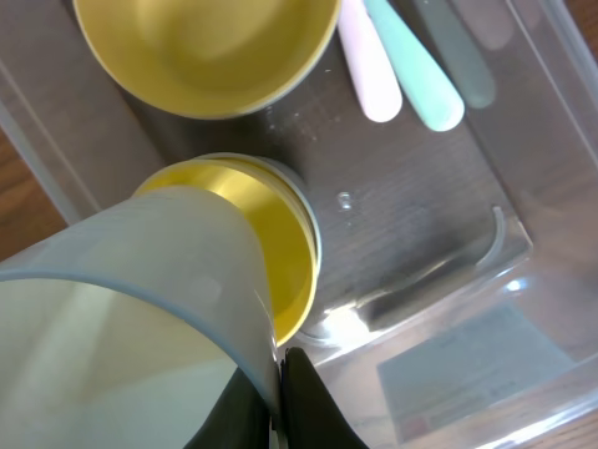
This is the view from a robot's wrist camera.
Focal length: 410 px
Comparing how far pixel (x=477, y=291) and pixel (x=244, y=392) are from the camera, the nearer is pixel (x=244, y=392).
Pixel (x=425, y=265) has a depth from the camera of twenty-five centimetres.
The picture puts pixel (x=6, y=80) at a depth of sixteen centimetres.
The depth of pixel (x=548, y=241) is twenty-five centimetres.
In camera coordinates, pixel (x=432, y=250) has a depth of twenty-five centimetres.
Pixel (x=379, y=212) sits twenty-five centimetres from the camera.
distance from pixel (x=477, y=291) to pixel (x=6, y=80) is roughly twenty-seven centimetres
The distance of pixel (x=425, y=265) from pixel (x=548, y=241) is about seven centimetres.
